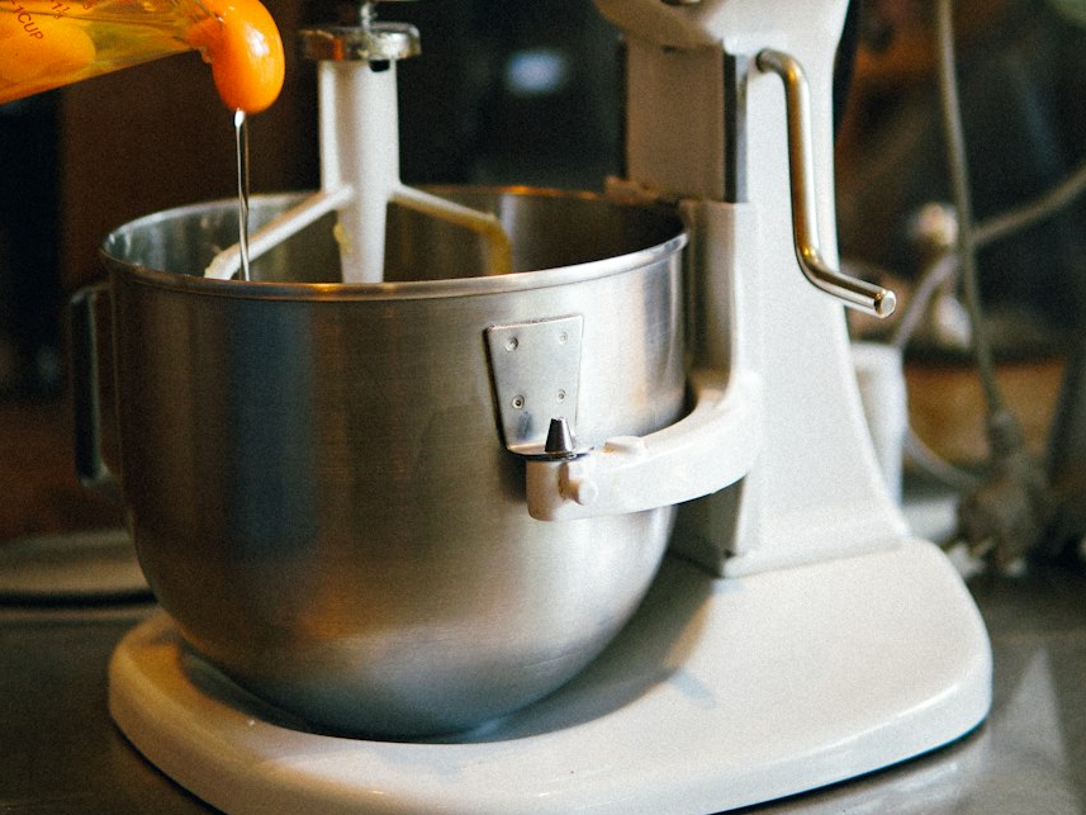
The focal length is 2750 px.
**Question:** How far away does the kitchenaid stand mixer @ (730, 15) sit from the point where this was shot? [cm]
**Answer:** 96 cm or so.

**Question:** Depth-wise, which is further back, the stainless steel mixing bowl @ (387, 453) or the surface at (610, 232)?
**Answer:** The surface at (610, 232) is farther.

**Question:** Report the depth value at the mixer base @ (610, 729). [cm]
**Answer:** 90 cm or so.

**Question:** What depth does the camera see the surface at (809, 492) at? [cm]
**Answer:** Roughly 100 cm from the viewpoint.

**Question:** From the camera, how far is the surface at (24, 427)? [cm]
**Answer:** It's about 113 cm away.

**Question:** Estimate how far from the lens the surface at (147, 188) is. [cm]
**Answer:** About 114 cm from the camera.

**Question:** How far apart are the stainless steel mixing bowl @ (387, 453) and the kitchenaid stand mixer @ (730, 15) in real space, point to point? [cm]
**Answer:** Approximately 21 cm.

